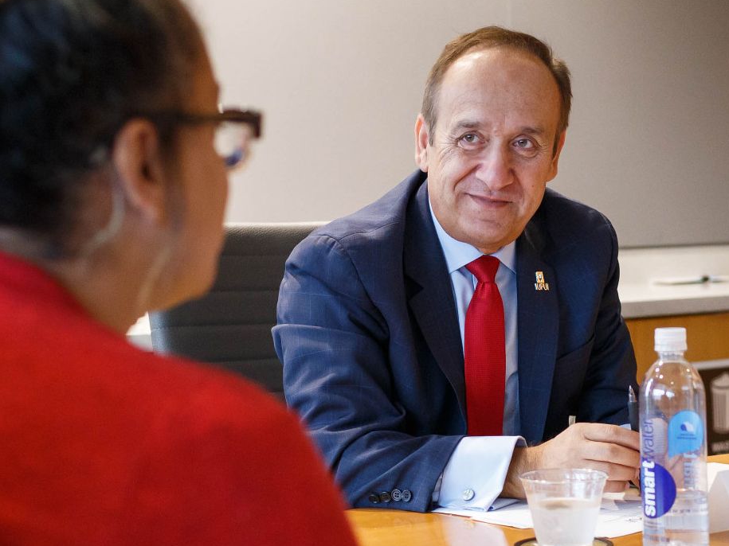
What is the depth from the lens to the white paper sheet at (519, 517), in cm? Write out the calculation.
Edges: (435, 512), (641, 512)
Actual size across the view ≈ 26.2 cm
Apparent size = 641 − 435 = 206 px
Focal length ≈ 1050 px
Distance = focal length × actual size / apparent size = 1050 × 26.2 / 206 = 133.5 cm
